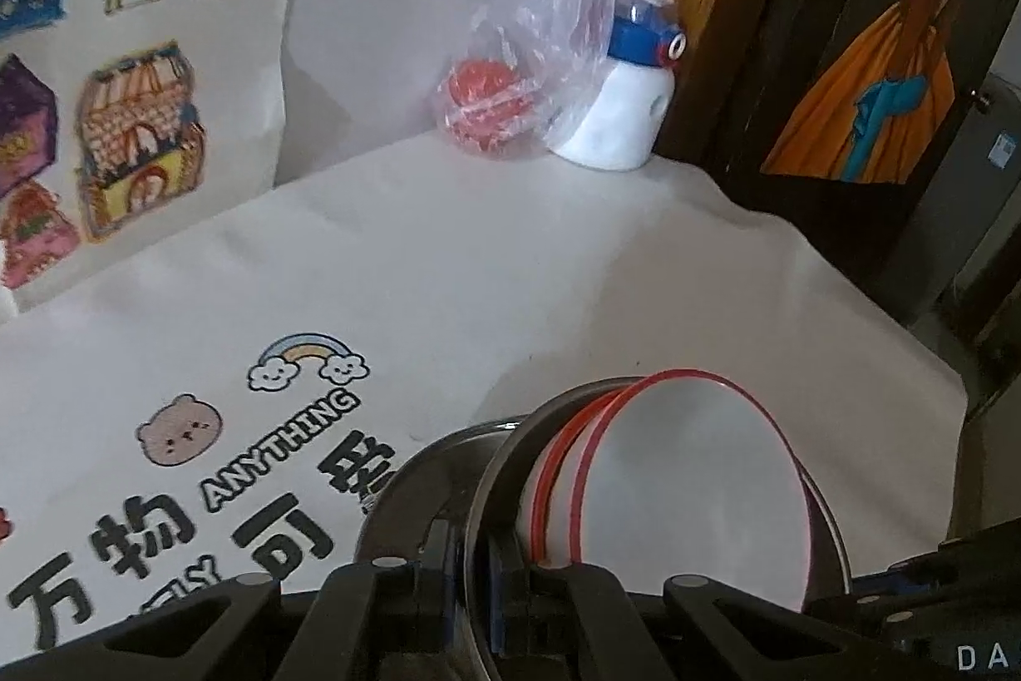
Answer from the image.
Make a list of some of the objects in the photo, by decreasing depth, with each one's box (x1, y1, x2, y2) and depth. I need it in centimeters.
round red object: [446, 60, 531, 152]; 44.5 cm
white red-rimmed bowl: [565, 369, 811, 610]; 17.0 cm
white red-rimmed bowl: [516, 389, 621, 566]; 13.8 cm
white red-rimmed bowl: [536, 398, 613, 568]; 13.4 cm

